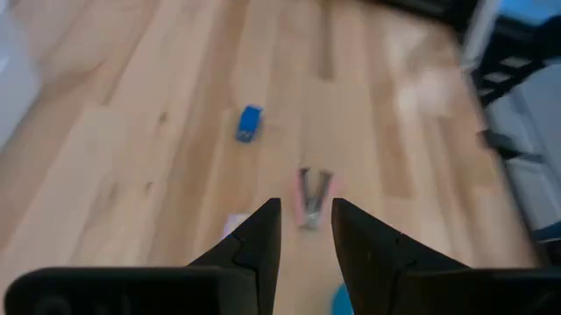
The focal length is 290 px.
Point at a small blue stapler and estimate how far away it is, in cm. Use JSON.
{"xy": [248, 122], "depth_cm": 28.3}
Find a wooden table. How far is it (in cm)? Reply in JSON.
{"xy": [158, 131], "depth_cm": 27.7}
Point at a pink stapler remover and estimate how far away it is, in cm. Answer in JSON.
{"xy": [313, 211], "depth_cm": 26.5}
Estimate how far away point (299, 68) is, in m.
0.37
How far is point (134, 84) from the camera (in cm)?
29.6
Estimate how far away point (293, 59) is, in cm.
37.5
